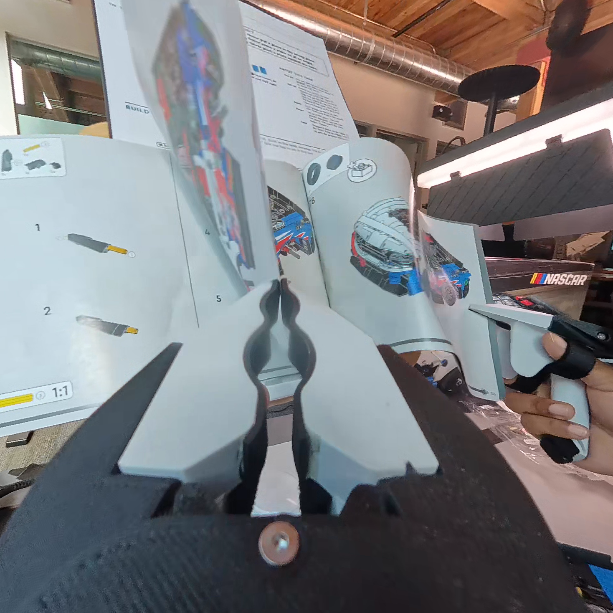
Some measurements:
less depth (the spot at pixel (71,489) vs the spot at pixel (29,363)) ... the spot at pixel (71,489)
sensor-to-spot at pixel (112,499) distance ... 56 mm
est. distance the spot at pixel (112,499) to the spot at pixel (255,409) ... 31 mm
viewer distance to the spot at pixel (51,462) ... 60 mm
